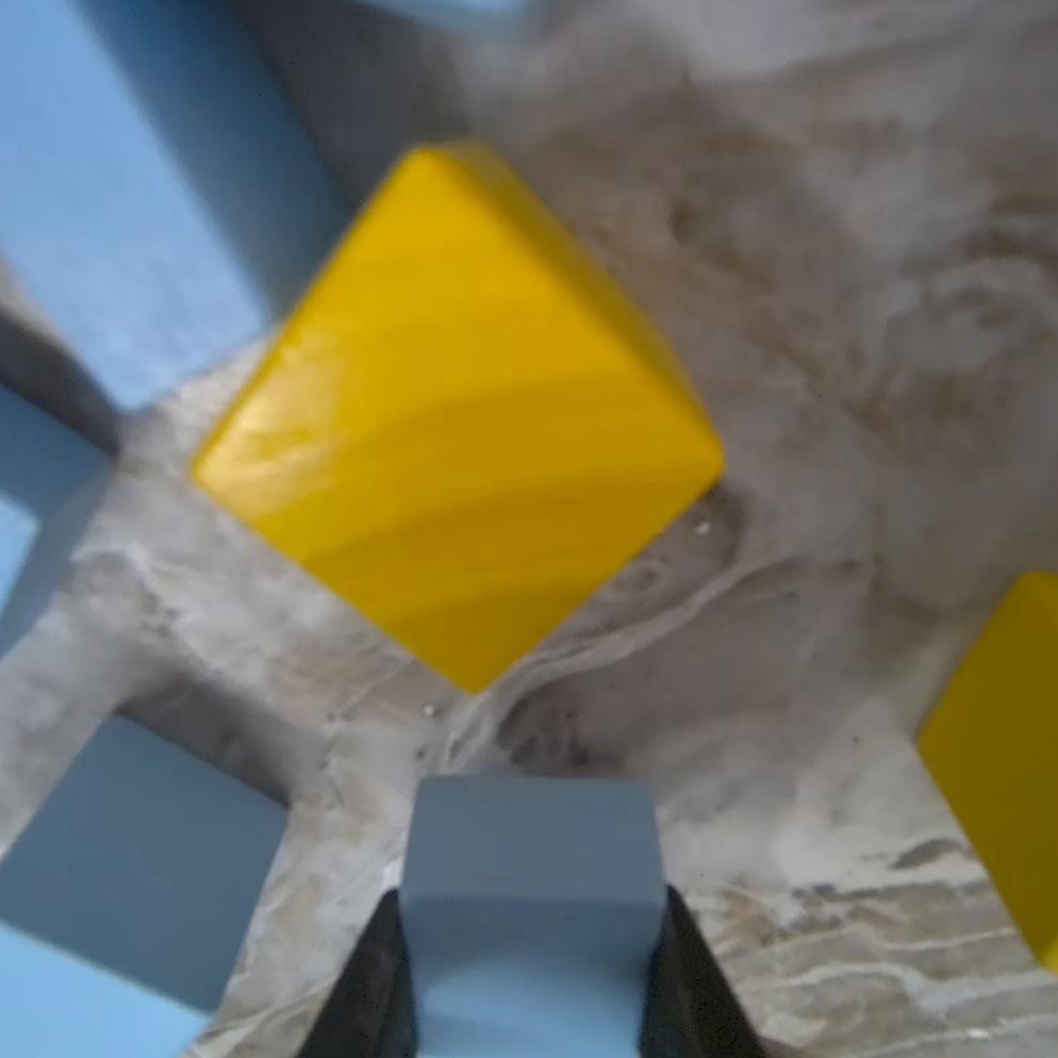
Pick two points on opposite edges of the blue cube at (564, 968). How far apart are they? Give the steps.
Real size ≈ 2.7 cm
Edges: (411, 968), (648, 968)
Apparent size = 648 - 411 = 237 px
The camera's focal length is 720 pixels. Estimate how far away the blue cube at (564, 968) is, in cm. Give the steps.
Distance = focal length · real size / apparent size = 720 · 2.7 / 237 = 8.2 cm
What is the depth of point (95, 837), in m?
0.090
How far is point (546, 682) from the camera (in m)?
0.098
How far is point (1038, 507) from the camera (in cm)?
8.5
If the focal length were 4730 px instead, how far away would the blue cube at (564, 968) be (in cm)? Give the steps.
Distance = focal length · real size / apparent size = 4730 · 2.7 / 237 = 53.9 cm
